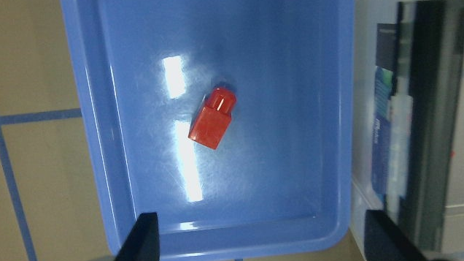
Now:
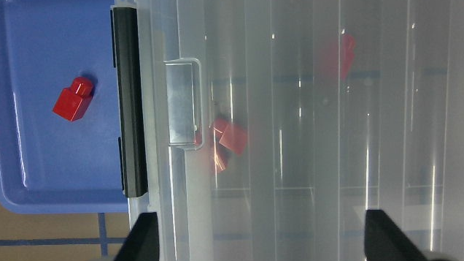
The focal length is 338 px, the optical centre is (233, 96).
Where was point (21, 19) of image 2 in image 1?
[124, 8]
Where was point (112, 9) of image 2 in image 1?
[422, 2]
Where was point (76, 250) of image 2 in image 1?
out of view
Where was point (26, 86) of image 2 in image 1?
[135, 103]
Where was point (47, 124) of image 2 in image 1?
[167, 152]
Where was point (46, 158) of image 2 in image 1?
[165, 195]
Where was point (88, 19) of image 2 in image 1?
[223, 5]
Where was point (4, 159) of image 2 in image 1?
[118, 206]
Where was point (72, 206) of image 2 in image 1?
[210, 255]
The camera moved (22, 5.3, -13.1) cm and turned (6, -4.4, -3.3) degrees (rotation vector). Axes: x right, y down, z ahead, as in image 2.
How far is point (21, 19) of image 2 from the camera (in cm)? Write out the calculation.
Match in image 1: (124, 8)
Lens distortion: small
Without the rotation = (124, 8) rotated by (-6, 4.4, 3.3) degrees = (158, 41)
Disparity in x = 158 - 21 = 137 px
Pixels from centre = 158 - 233 = -75 px
Depth = (focal length * move right - pixels from centre * move ahead) / disparity = (338 * 22 - (-75) * (-13.1)) / 137 = (7436 - 982.5) / 137 = 6453.5 / 137 = 47.1 cm
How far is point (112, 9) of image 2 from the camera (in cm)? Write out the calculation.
Match in image 1: (422, 2)
Lens distortion: small
Without the rotation = (422, 2) rotated by (-6, 4.4, 3.3) degrees = (457, 48)
Disparity in x = 457 - 112 = 345 px
Pixels from centre = 457 - 233 = 224 px
Depth = (focal length * move right - pixels from centre * move ahead) / disparity = (338 * 22 - 224 * (-13.1)) / 345 = (7436 - (-2934.4)) / 345 = 10370.4 / 345 = 30.1 cm
